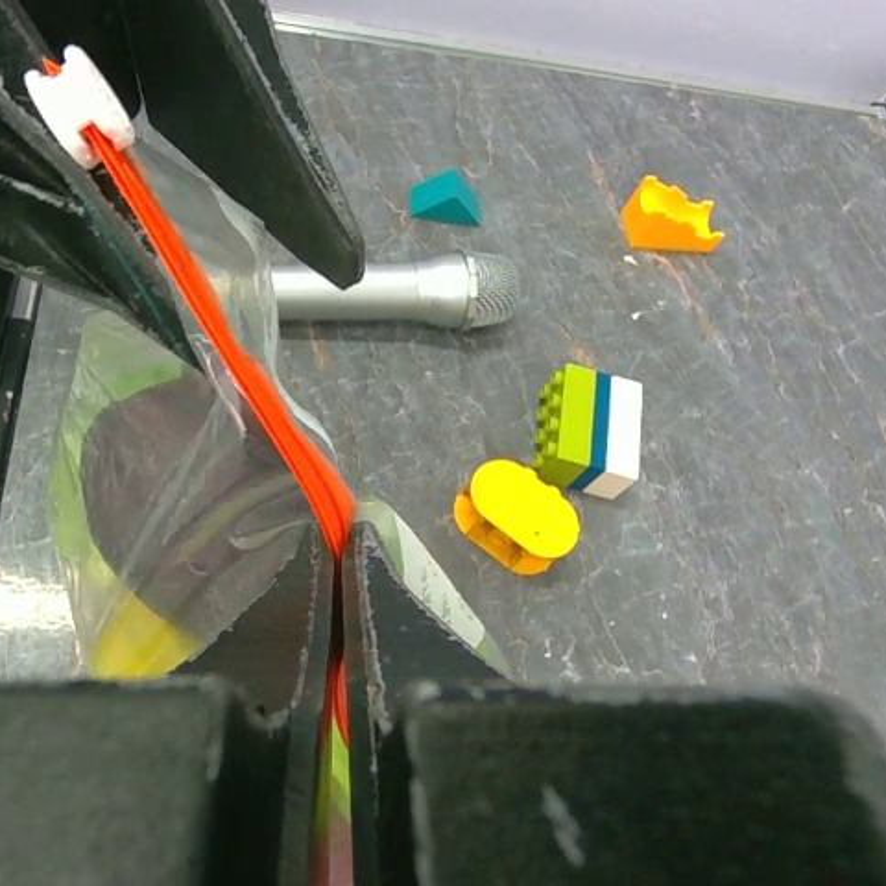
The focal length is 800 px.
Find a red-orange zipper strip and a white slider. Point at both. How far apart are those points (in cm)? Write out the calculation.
Red-orange zipper strip: at (263, 397), depth ~ 13.6 cm
White slider: at (78, 93), depth ~ 12.8 cm
Gap across the image ~ 5.7 cm
Depth gap = 13.6 - 12.8 = 0.8 cm
Straight-line distance = sqrt(gap across the image**2 + depth gap**2) = sqrt(5.7**2 + 0.8**2) = 5.8 cm
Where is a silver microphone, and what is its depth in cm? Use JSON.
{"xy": [392, 290], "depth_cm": 46.3}
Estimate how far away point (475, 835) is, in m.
0.031
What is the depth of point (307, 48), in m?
0.588
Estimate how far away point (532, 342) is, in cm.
50.7
